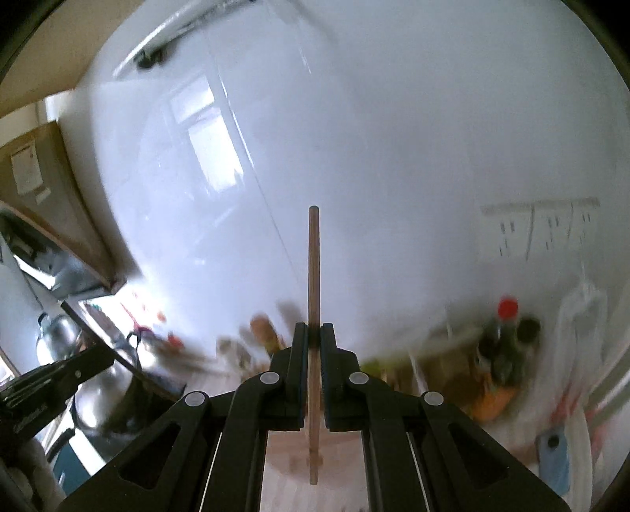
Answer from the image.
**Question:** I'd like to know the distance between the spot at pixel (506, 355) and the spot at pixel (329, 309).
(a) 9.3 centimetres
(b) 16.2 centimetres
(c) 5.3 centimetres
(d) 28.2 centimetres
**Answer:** (d)

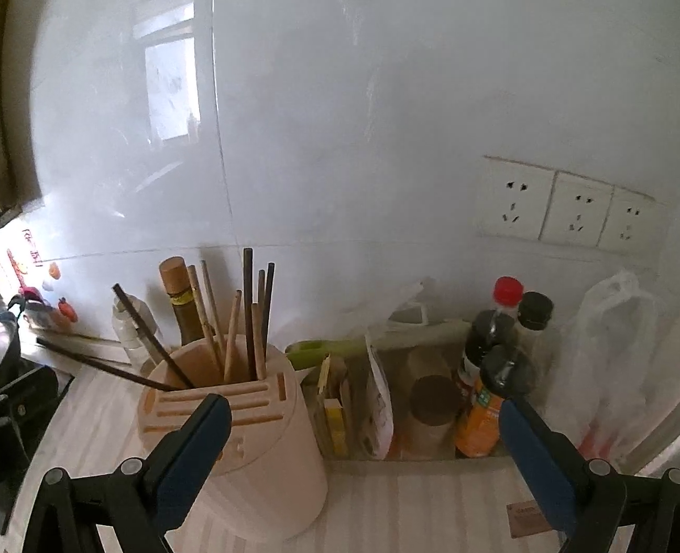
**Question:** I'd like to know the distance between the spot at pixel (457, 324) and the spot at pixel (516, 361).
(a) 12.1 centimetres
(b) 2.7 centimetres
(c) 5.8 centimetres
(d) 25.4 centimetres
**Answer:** (a)

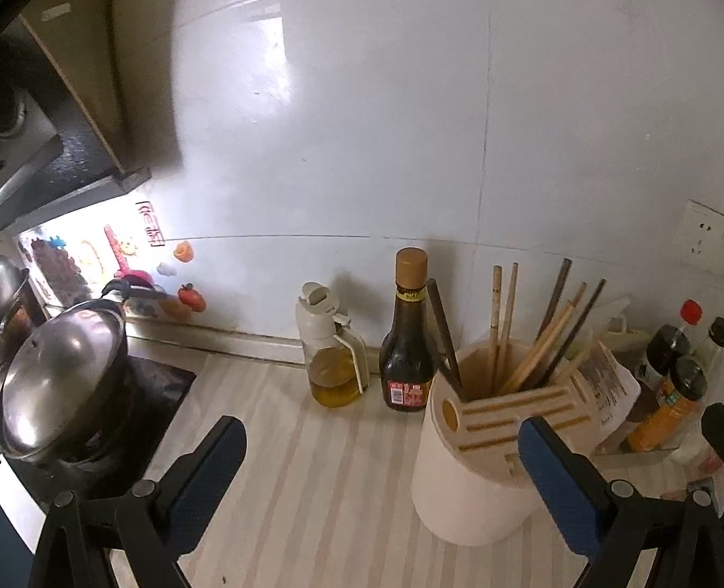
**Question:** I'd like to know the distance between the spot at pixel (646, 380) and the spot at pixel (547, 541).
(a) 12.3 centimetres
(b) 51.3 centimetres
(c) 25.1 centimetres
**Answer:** (c)

